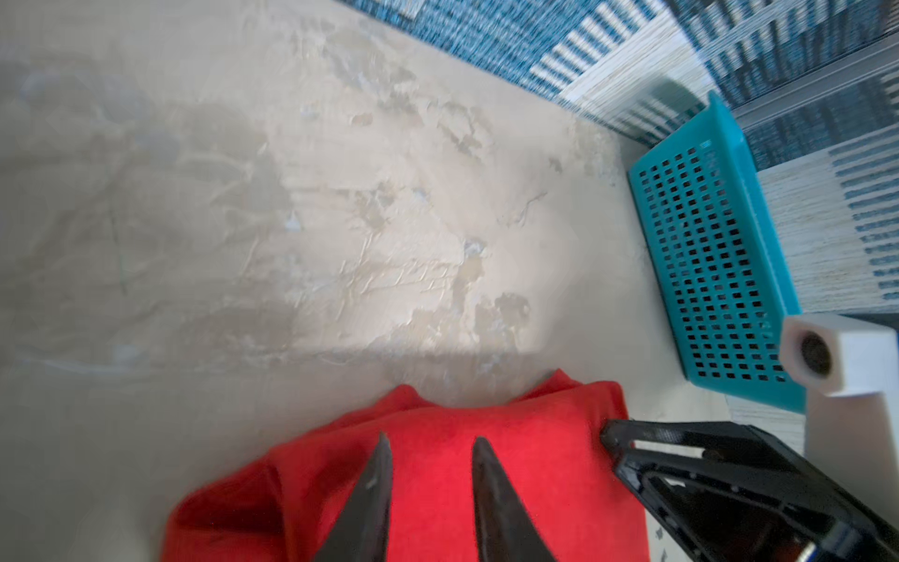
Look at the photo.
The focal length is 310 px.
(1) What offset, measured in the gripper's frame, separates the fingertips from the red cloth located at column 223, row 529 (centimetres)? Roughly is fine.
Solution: left by 6 centimetres; down by 2 centimetres; back by 1 centimetre
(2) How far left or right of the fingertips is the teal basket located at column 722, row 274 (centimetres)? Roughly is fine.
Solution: right by 33 centimetres
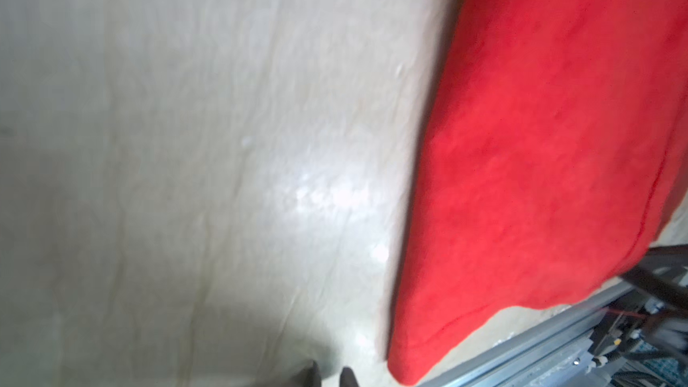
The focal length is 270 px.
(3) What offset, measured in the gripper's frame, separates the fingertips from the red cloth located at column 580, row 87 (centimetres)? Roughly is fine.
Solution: right by 8 centimetres; up by 9 centimetres; forward by 3 centimetres
